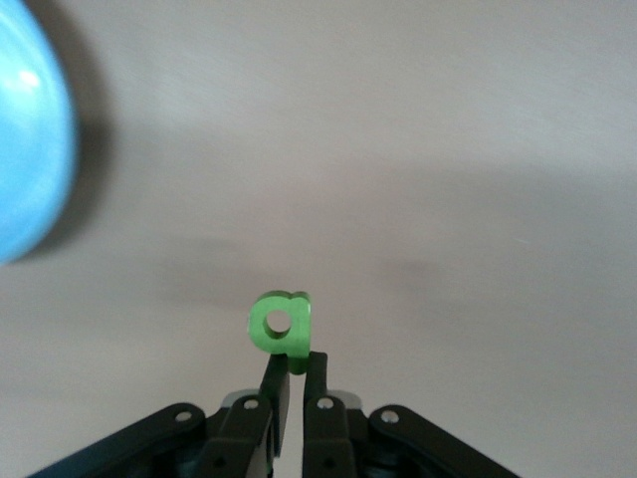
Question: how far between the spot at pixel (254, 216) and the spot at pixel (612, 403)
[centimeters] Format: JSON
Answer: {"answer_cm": 28.0}

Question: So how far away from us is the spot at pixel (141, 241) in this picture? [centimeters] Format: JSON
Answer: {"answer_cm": 26.1}

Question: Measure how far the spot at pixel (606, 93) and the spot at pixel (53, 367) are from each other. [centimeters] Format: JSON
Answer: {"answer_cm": 41.8}

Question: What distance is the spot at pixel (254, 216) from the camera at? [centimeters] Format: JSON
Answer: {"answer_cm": 25.0}

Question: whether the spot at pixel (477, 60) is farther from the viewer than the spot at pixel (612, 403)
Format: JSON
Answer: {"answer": false}

